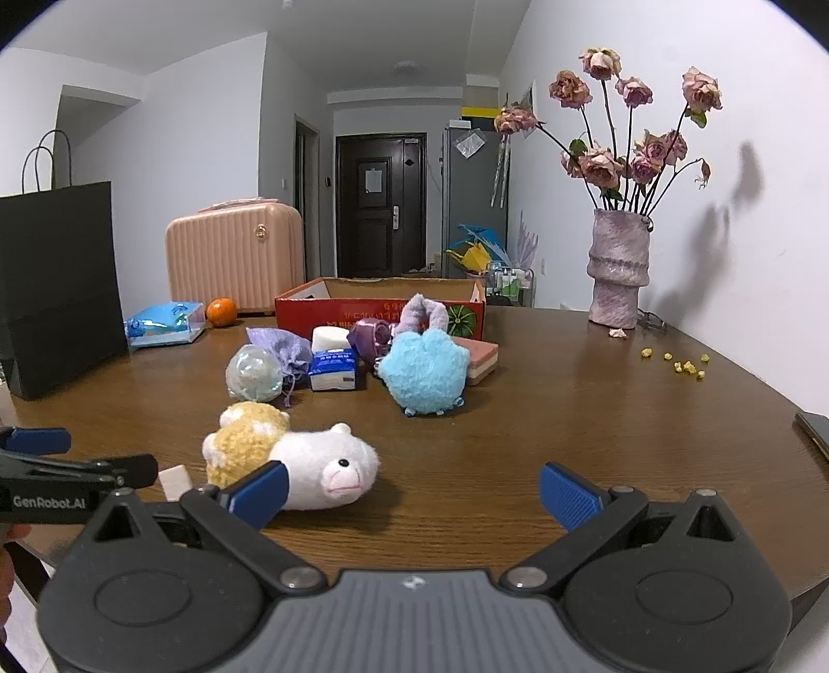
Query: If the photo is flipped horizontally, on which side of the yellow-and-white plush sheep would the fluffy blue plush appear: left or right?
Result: Left.
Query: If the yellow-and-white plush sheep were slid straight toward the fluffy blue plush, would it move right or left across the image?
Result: Right.
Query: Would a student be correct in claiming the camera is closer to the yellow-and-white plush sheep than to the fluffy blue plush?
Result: Yes.
